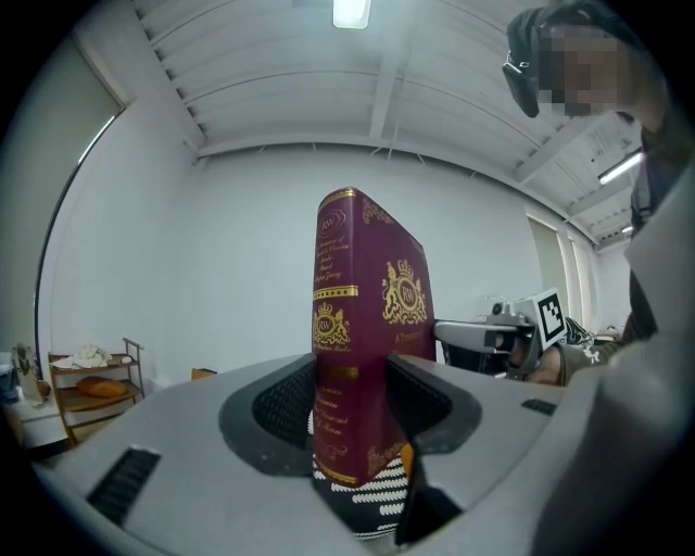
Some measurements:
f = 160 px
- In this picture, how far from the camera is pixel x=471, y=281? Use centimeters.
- 120.8 cm.
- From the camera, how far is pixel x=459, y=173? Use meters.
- 1.441 m.
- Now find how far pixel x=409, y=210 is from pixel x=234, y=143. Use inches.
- 69.4 in.
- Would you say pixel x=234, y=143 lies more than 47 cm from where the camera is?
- Yes.
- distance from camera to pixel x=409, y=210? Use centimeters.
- 127.8 cm.
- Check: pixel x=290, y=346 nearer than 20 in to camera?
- No.
